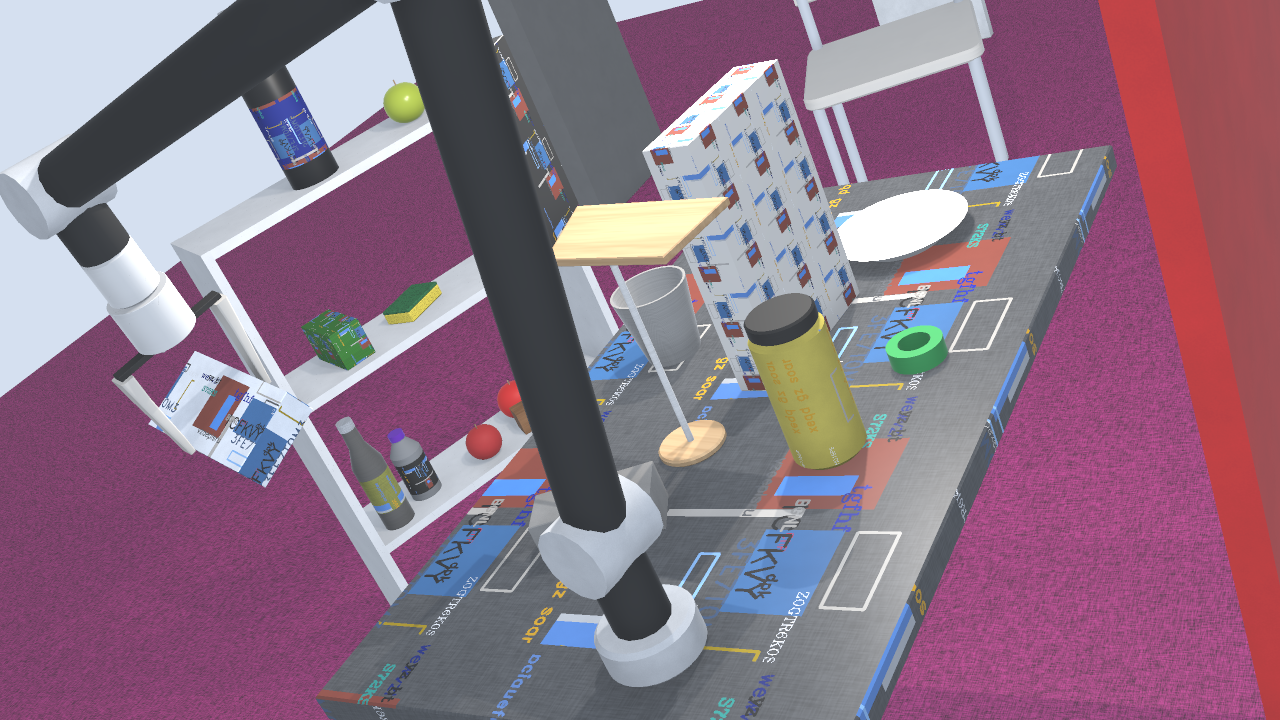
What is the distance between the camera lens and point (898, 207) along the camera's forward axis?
60.91 inches

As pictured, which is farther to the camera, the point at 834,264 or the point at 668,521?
the point at 834,264

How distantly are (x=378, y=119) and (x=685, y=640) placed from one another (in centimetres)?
626.2

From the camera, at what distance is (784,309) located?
113.6 cm

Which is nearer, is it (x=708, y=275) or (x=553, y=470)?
(x=553, y=470)

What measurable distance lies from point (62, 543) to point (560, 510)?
3.353m

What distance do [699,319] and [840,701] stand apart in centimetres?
66.2

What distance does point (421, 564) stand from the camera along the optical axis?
3.016 meters

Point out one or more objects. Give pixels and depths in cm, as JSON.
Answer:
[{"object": "cup", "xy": [661, 314], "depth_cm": 141.8}, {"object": "box", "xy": [234, 417], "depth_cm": 128.3}]

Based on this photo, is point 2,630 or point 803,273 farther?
point 2,630

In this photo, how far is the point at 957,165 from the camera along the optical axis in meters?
3.736

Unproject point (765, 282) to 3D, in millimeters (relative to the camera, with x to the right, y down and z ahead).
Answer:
(121, -75, 1294)

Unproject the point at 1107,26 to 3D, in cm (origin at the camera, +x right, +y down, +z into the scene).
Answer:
(18.0, -12.8, 51.6)

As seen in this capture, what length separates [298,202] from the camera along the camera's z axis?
2.247 meters

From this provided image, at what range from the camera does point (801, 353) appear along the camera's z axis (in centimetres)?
111.8

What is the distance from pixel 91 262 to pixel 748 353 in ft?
1.994

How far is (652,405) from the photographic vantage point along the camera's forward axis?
1398mm

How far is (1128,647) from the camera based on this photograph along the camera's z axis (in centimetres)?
202.7
